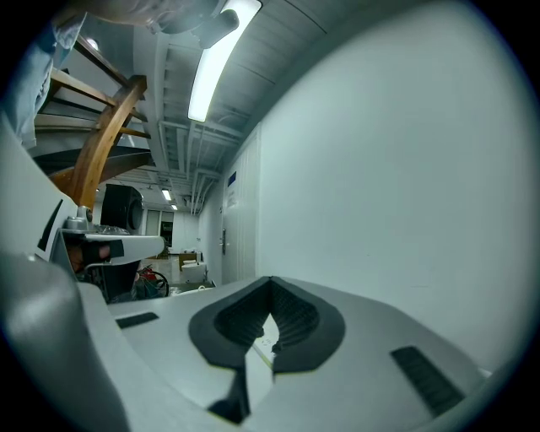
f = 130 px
The z-distance from the camera to the spot at column 332, row 250 is 0.416 metres.
The z-distance from the camera to the spot at column 186, row 110 is 1.030 metres.
Of the spot at column 239, row 246 and the spot at column 190, row 271, the one in front from the camera's view is the spot at column 239, row 246.
